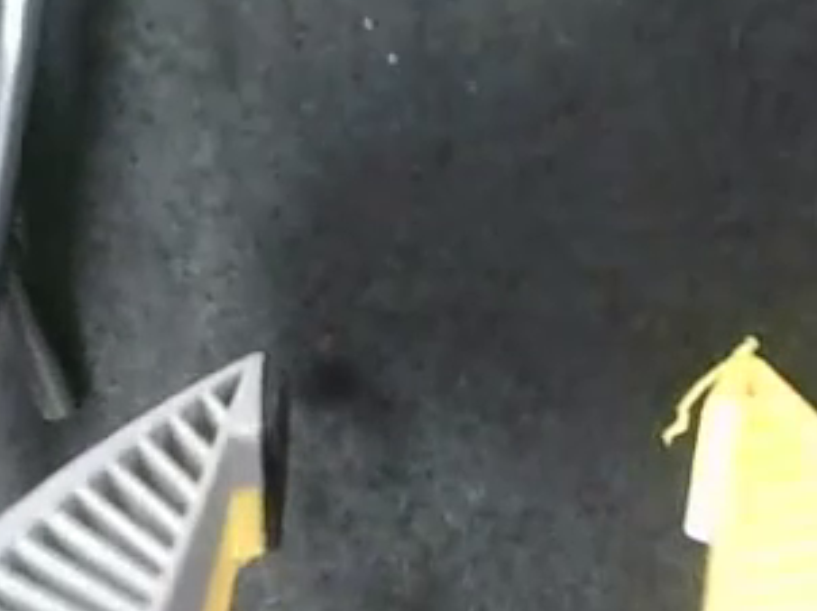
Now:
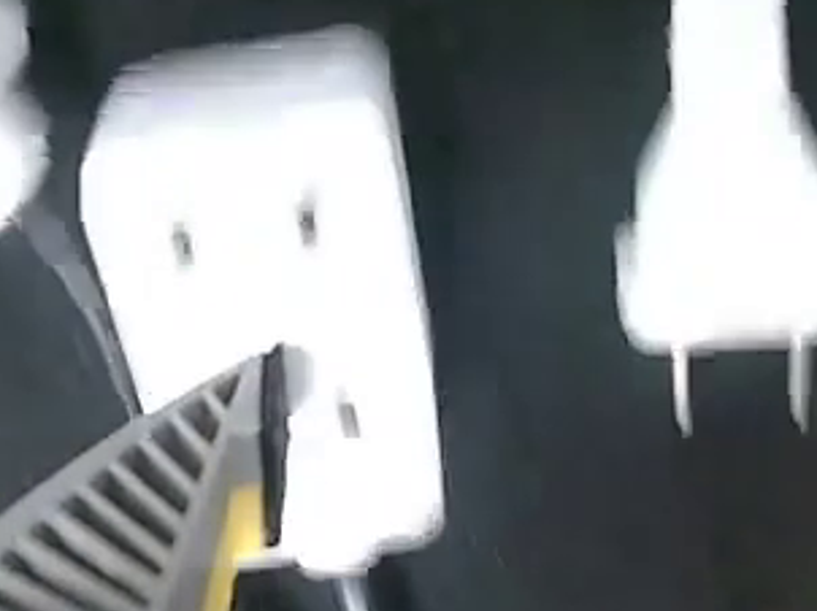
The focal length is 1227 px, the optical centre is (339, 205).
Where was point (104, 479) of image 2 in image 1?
on the gripper
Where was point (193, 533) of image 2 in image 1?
on the gripper
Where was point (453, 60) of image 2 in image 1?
out of view
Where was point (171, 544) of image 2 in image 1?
on the gripper
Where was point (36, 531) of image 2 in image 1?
on the gripper
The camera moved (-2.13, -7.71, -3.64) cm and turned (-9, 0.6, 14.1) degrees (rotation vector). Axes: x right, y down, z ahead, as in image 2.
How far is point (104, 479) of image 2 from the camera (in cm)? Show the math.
In image 1: it moves with the camera, so can't triangulate
Depth by eye ≈ 10.4 cm
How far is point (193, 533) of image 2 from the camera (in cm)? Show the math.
In image 1: it moves with the camera, so can't triangulate
Depth by eye ≈ 10.0 cm
